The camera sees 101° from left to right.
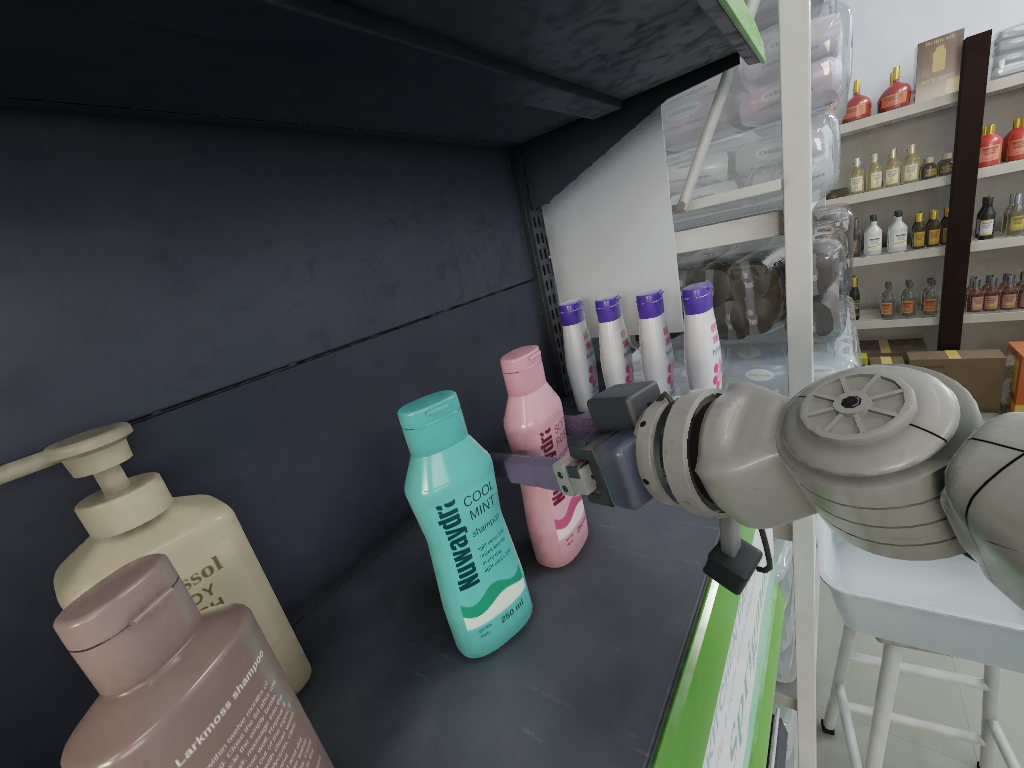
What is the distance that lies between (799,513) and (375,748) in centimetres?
27.9

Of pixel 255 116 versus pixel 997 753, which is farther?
pixel 997 753

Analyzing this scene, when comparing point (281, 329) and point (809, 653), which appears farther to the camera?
point (809, 653)

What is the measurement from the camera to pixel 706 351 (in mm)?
524

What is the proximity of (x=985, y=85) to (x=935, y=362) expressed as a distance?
139.9 centimetres

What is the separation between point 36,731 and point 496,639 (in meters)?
0.291

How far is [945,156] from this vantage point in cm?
230.6

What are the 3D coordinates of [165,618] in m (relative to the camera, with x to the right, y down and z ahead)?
(-0.124, 0.084, 0.151)

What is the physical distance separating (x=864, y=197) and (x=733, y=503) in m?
3.267

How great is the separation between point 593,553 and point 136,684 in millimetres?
308

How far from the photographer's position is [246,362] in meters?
0.355

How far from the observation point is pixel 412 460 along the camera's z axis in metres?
0.266

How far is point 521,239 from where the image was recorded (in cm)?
66.6

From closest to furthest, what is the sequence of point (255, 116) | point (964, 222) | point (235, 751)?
point (235, 751), point (255, 116), point (964, 222)

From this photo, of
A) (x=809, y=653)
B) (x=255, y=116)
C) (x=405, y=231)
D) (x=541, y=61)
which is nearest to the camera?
(x=255, y=116)

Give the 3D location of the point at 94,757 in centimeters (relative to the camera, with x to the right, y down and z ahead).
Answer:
(-12.9, 11.5, 13.0)

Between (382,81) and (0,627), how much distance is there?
44.0cm

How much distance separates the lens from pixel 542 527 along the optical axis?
352 mm

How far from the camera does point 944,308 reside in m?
2.446

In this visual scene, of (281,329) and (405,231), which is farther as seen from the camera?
(405,231)

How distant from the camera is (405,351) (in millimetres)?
487

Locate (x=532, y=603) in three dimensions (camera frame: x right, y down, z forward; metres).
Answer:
(0.016, 0.175, 0.335)

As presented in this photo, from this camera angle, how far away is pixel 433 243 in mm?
520
